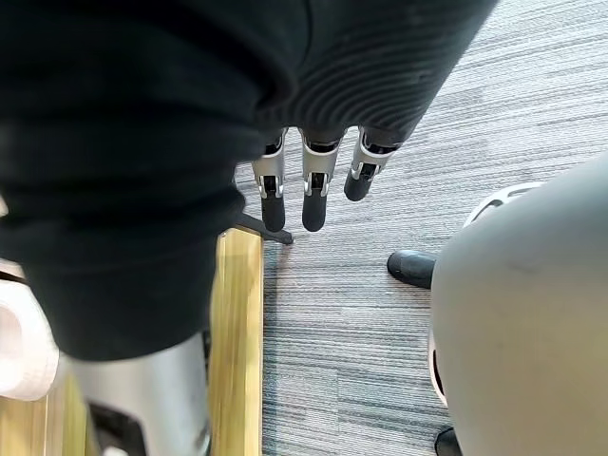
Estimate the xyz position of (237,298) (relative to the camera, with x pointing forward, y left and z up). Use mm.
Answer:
(565, 117, -120)

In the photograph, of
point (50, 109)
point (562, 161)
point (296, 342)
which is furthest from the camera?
point (296, 342)

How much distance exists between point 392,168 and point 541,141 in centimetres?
23.6

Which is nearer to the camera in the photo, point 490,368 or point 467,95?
point 490,368

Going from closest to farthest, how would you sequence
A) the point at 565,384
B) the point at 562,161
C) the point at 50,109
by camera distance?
the point at 50,109
the point at 565,384
the point at 562,161

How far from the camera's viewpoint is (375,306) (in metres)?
0.56

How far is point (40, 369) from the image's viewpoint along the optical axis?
0.21 meters

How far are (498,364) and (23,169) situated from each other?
0.18 meters

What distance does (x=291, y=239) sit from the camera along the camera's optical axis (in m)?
0.64

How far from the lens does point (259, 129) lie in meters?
0.07

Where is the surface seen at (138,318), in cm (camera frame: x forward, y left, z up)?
(5.2, 2.9, -1.5)

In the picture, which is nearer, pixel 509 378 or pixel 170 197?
pixel 170 197

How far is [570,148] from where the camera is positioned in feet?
1.49

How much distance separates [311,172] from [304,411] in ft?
1.95

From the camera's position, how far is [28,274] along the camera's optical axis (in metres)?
0.05

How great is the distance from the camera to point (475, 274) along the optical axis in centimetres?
14.8

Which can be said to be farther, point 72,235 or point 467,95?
point 467,95

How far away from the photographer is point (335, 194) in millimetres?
614

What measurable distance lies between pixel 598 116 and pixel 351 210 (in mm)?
416

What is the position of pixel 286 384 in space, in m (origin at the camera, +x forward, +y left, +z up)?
(0.612, 0.021, -0.313)

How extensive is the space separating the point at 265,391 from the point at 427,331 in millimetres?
367

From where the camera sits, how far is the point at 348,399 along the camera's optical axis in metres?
0.56

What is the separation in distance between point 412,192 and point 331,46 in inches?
21.37
